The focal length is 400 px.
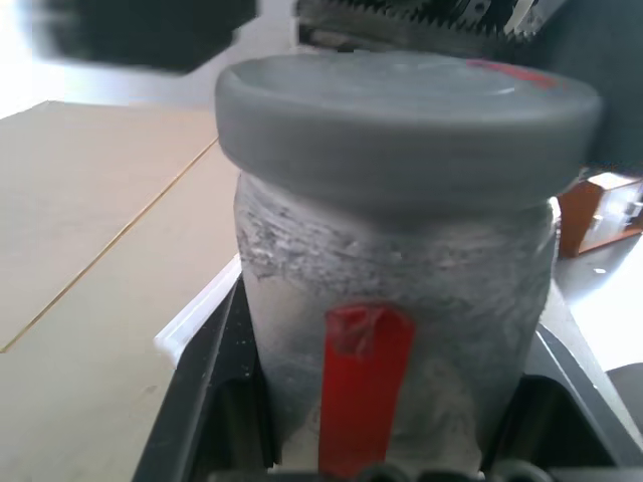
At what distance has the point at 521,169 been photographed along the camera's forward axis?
0.178 ft

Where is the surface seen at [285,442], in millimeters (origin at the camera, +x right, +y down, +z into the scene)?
(-6, 33, 65)

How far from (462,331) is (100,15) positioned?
77 millimetres

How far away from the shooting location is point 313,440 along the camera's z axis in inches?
2.39

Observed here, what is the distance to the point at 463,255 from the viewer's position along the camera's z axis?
2.22 inches

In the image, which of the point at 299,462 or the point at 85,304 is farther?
the point at 85,304

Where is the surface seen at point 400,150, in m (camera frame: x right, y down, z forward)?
(0.010, -0.012, 0.052)

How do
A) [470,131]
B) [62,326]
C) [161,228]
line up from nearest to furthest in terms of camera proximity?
[470,131] → [62,326] → [161,228]

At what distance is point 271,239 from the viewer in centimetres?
5.6

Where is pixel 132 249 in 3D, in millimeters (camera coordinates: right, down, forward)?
(-159, 6, 331)

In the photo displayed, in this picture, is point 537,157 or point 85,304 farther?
point 85,304

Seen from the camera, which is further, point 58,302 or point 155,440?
point 58,302

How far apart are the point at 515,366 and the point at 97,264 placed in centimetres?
32.8

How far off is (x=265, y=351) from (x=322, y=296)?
14 mm

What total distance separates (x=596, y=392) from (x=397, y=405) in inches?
1.25

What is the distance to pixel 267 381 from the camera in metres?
0.062

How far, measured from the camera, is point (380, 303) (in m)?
0.055

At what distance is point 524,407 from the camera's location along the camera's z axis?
0.206ft

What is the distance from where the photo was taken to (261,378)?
0.204 feet

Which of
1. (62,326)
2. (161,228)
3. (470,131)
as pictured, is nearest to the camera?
(470,131)

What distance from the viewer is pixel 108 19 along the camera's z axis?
6.5 cm

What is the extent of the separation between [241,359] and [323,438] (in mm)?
17

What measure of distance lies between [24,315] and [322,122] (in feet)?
0.998
